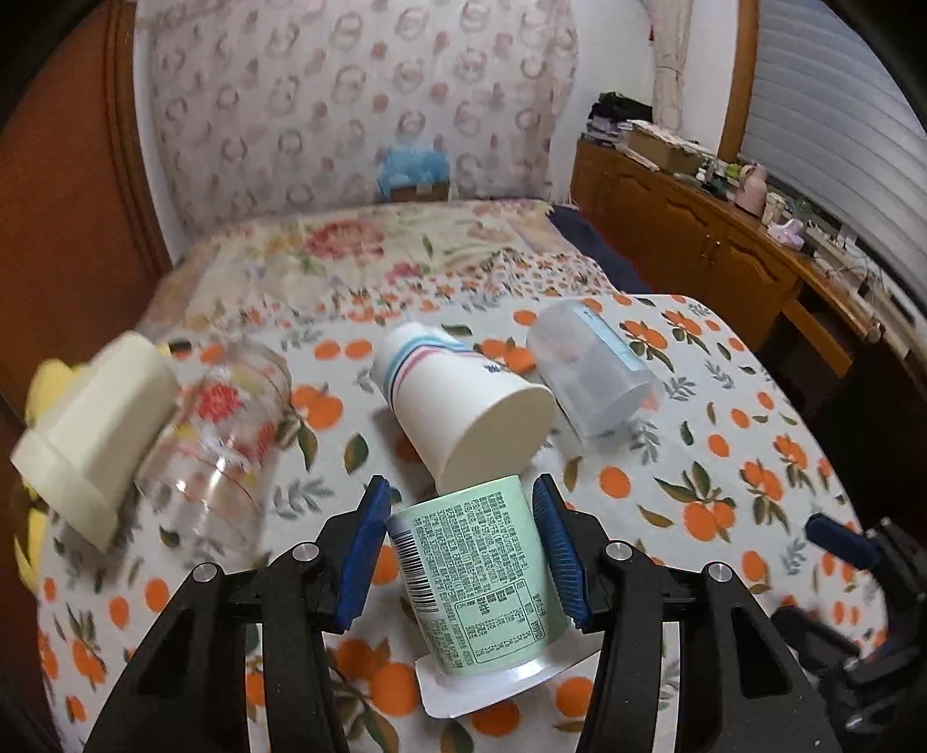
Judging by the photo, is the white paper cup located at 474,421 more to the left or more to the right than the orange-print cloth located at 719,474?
Left

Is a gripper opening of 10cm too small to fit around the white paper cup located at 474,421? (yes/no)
No

